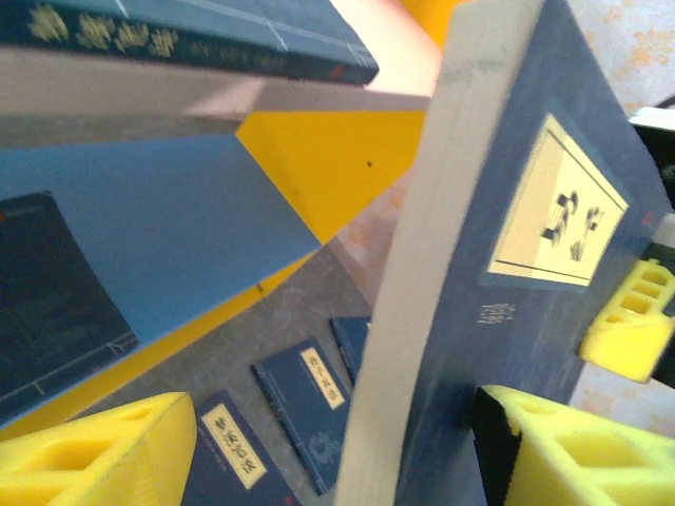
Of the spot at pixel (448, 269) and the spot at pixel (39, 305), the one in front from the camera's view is the spot at pixel (448, 269).
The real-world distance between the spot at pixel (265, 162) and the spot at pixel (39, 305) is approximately 357 millimeters.
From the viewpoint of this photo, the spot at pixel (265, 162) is 572 millimeters away.
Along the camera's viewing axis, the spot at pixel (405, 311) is 69 millimeters out.
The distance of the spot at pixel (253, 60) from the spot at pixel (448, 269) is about 75 millimeters.
